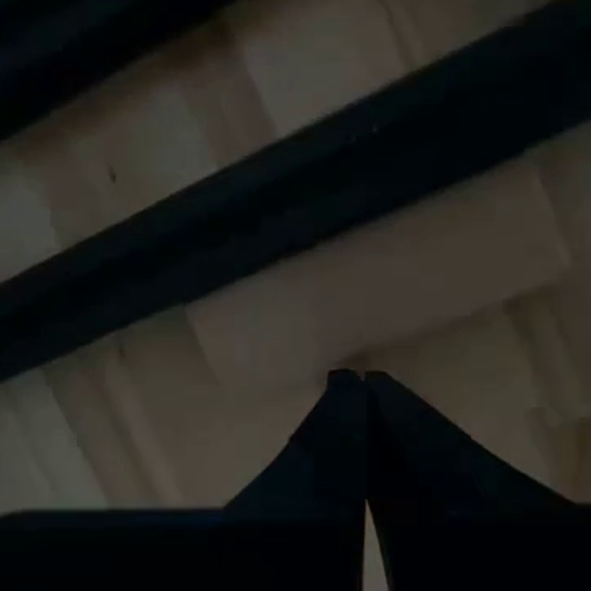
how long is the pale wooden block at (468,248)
7.5 cm

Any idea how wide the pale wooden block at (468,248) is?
2.3 cm

